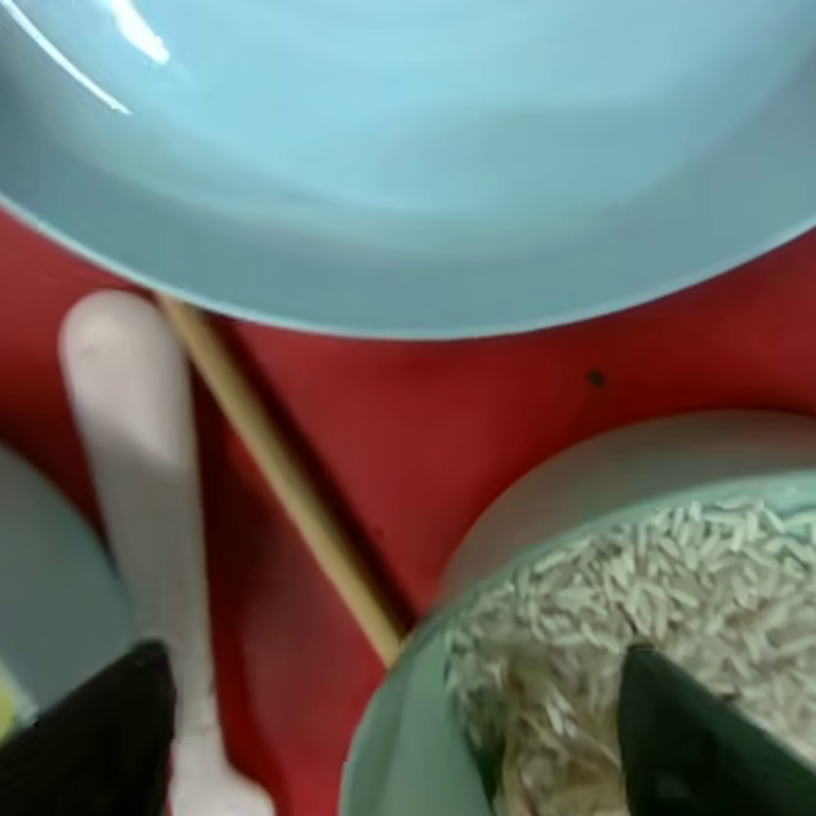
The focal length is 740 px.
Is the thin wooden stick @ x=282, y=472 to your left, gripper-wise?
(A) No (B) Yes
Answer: B
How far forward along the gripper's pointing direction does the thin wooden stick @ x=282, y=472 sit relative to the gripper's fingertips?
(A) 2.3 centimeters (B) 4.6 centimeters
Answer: B
